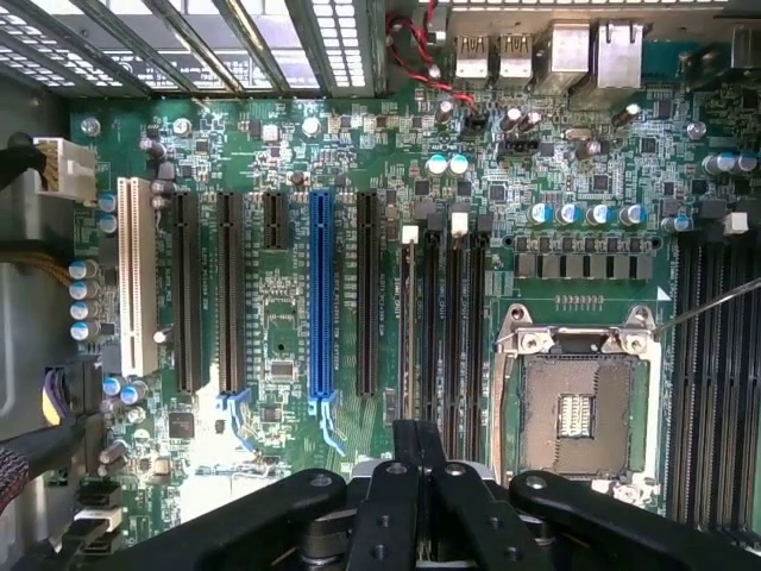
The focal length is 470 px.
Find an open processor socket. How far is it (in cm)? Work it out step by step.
Location: (583, 403)
Edge pixels: (494, 402), (659, 405)
Span in the image = √((659 − 494)² + (405 − 402)²) = 165 px
Actual span ≈ 7.6 cm
Distance from the camera = focal length × actual span / span in the image = 470 × 7.6 / 165 = 21.6 cm
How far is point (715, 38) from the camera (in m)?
0.187
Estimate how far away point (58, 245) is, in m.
0.209
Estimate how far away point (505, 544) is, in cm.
7.8
